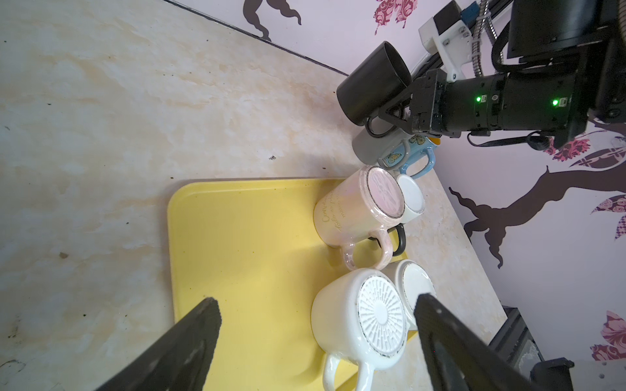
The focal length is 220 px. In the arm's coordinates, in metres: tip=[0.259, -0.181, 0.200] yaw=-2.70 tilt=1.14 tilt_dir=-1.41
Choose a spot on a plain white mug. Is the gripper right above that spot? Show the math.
Plain white mug: pixel (357, 311)
Where the gripper would land: (220, 333)
Gap right in the picture ≈ 0.113 m
Gap up in the picture ≈ 0.016 m
Picture right, in the arm's axes = (cos(yaw), sin(yaw)) = (cos(-2.70), sin(-2.70)) = (-0.904, -0.427)
Picture up, in the arm's axes = (-sin(yaw), cos(yaw)) = (0.427, -0.904)
Move = gap right × picture right + gap up × picture up = 0.113 × (-0.904, -0.427) + 0.016 × (0.427, -0.904) = (-0.095, -0.063) m
Target = tip + move = (0.259, -0.181) + (-0.095, -0.063) = (0.164, -0.244) m
Distance to move = √((-0.095)² + (-0.063)²) = 0.114 m
Lined up (within 0.02 m)? 0.114 ≥ 0.02, so no
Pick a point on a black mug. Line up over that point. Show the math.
Black mug: pixel (379, 79)
Where the gripper would land: (220, 333)
Gap right in the picture ≈ 0.120 m
Gap up in the picture ≈ 0.288 m
Picture right, in the arm's axes = (cos(yaw), sin(yaw)) = (cos(-2.70), sin(-2.70)) = (-0.904, -0.427)
Picture up, in the arm's axes = (-sin(yaw), cos(yaw)) = (0.427, -0.904)
Move = gap right × picture right + gap up × picture up = 0.120 × (-0.904, -0.427) + 0.288 × (0.427, -0.904) = (0.014, -0.312) m
Target = tip + move = (0.259, -0.181) + (0.014, -0.312) = (0.273, -0.493) m
Distance to move = √(0.014² + (-0.312)²) = 0.312 m
Lined up already (within 0.02 m)? 0.312 ≥ 0.02, so no
